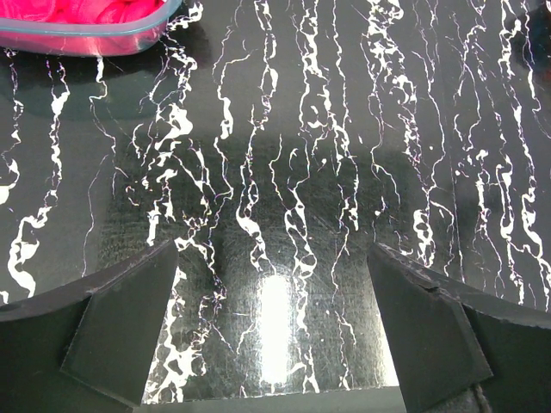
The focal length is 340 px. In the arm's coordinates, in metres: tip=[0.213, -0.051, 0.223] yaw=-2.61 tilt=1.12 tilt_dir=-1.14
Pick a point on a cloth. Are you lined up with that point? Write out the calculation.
Cloth: at (100, 15)
Spot straight below the gripper: (230, 274)
Error right in the picture ≈ -0.153 m
Error up in the picture ≈ 0.268 m
Picture right, in the arm's axes = (cos(yaw), sin(yaw)) = (cos(-2.61), sin(-2.61)) = (-0.862, -0.507)
Picture up, in the arm's axes = (-sin(yaw), cos(yaw)) = (0.507, -0.862)
Move = error right × picture right + error up × picture up = -0.153 × (-0.862, -0.507) + 0.268 × (0.507, -0.862) = (0.268, -0.153) m
Goal = tip + move = (0.213, -0.051) + (0.268, -0.153) = (0.481, -0.204) m
Length of the move = √(0.268² + (-0.153)²) = 0.309 m
Lined up (within 0.02 m)? 0.309 ≥ 0.02, so no
